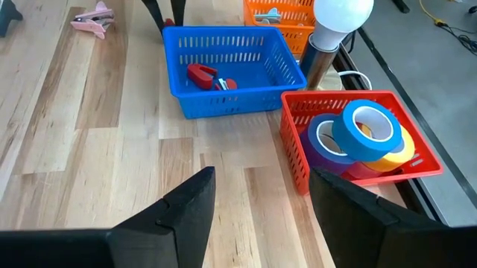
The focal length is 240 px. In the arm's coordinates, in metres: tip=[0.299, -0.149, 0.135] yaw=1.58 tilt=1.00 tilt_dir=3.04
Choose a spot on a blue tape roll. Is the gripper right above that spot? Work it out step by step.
Blue tape roll: at (365, 148)
Spot straight below the gripper: (228, 245)
Gap right in the image ~ 0.117 m
Gap up in the image ~ 0.072 m
Image right, in the arm's axes = (cos(yaw), sin(yaw)) = (cos(1.58), sin(1.58)) = (-0.009, 1.000)
Image up, in the arm's axes = (-sin(yaw), cos(yaw)) = (-1.000, -0.009)
Move = gap right * image right + gap up * image up = 0.117 * (-0.009, 1.000) + 0.072 * (-1.000, -0.009) = (-0.073, 0.116) m
New position = tip + move = (0.299, -0.149) + (-0.073, 0.116) = (0.226, -0.033) m
Length of the move = sqrt((-0.073)**2 + 0.116**2) = 0.137 m
Lined up (within 0.02 m)? 0.137 >= 0.02, so no
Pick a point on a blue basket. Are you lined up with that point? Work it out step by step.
Blue basket: at (246, 51)
Spot straight below the gripper: (228, 245)
Gap right in the image ~ 0.011 m
Gap up in the image ~ 0.249 m
Image right, in the arm's axes = (cos(yaw), sin(yaw)) = (cos(1.58), sin(1.58)) = (-0.009, 1.000)
Image up, in the arm's axes = (-sin(yaw), cos(yaw)) = (-1.000, -0.009)
Move = gap right * image right + gap up * image up = 0.011 * (-0.009, 1.000) + 0.249 * (-1.000, -0.009) = (-0.249, 0.009) m
New position = tip + move = (0.299, -0.149) + (-0.249, 0.009) = (0.050, -0.140) m
Length of the move = sqrt((-0.249)**2 + 0.009**2) = 0.249 m
Lined up (within 0.02 m)? 0.249 >= 0.02, so no
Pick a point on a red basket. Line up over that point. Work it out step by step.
Red basket: at (305, 103)
Spot straight below the gripper: (228, 245)
Gap right in the image ~ 0.080 m
Gap up in the image ~ 0.147 m
Image right, in the arm's axes = (cos(yaw), sin(yaw)) = (cos(1.58), sin(1.58)) = (-0.009, 1.000)
Image up, in the arm's axes = (-sin(yaw), cos(yaw)) = (-1.000, -0.009)
Move = gap right * image right + gap up * image up = 0.080 * (-0.009, 1.000) + 0.147 * (-1.000, -0.009) = (-0.148, 0.079) m
New position = tip + move = (0.299, -0.149) + (-0.148, 0.079) = (0.151, -0.070) m
Length of the move = sqrt((-0.148)**2 + 0.079**2) = 0.168 m
Lined up before the move (within 0.02 m)? 0.168 >= 0.02, so no
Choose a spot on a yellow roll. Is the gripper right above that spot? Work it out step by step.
Yellow roll: at (401, 155)
Spot straight below the gripper: (228, 245)
Gap right in the image ~ 0.174 m
Gap up in the image ~ 0.082 m
Image right, in the arm's axes = (cos(yaw), sin(yaw)) = (cos(1.58), sin(1.58)) = (-0.009, 1.000)
Image up, in the arm's axes = (-sin(yaw), cos(yaw)) = (-1.000, -0.009)
Move = gap right * image right + gap up * image up = 0.174 * (-0.009, 1.000) + 0.082 * (-1.000, -0.009) = (-0.084, 0.173) m
New position = tip + move = (0.299, -0.149) + (-0.084, 0.173) = (0.215, 0.024) m
Length of the move = sqrt((-0.084)**2 + 0.173**2) = 0.192 m
Lined up (within 0.02 m)? 0.192 >= 0.02, so no
